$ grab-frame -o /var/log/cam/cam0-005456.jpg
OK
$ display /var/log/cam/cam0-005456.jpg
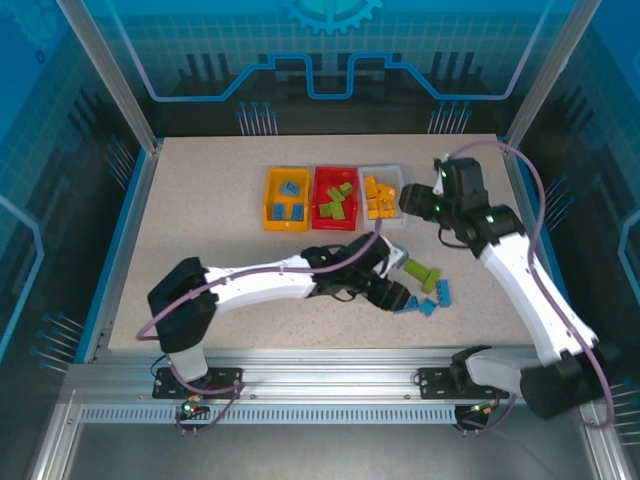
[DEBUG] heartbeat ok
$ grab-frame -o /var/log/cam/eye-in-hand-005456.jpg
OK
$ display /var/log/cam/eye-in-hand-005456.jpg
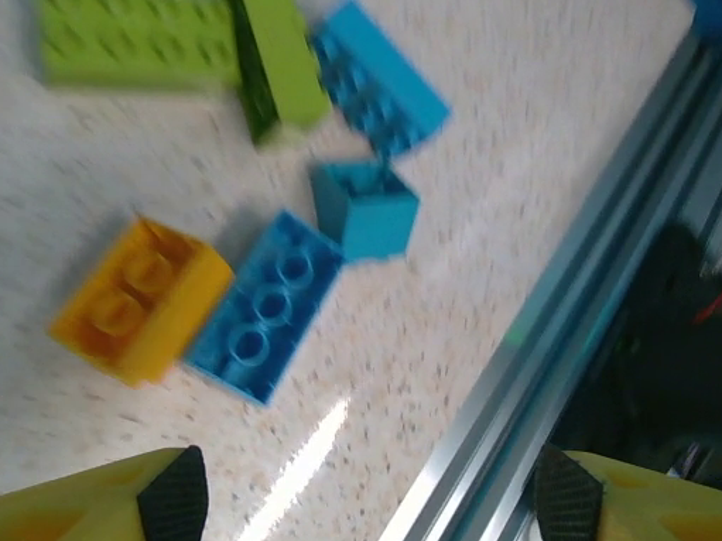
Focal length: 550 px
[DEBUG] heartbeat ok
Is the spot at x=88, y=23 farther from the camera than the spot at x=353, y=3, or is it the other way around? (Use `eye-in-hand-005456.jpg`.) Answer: spot at x=353, y=3
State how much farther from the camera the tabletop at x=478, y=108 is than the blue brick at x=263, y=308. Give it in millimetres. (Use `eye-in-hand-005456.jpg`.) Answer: 85
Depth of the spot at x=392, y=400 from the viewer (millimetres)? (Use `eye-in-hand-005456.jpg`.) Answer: 232
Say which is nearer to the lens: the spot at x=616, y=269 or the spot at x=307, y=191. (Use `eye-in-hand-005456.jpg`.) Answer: spot at x=307, y=191
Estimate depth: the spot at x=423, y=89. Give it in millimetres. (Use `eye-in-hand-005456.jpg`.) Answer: 224
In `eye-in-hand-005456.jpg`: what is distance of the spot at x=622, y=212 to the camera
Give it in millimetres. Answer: 324
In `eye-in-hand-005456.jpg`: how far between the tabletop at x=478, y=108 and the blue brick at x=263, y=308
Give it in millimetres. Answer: 158
